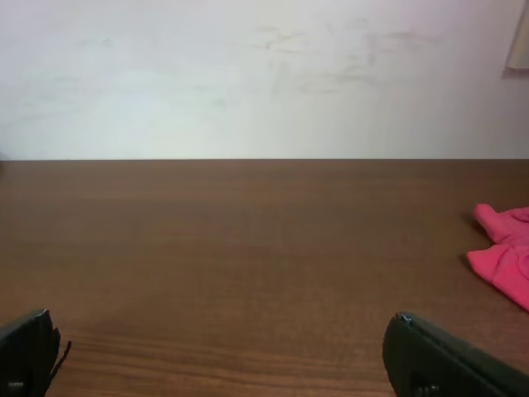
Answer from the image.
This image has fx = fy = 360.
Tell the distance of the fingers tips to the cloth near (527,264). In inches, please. 14.8in
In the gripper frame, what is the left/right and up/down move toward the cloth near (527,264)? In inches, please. right 11.3in and down 4.9in
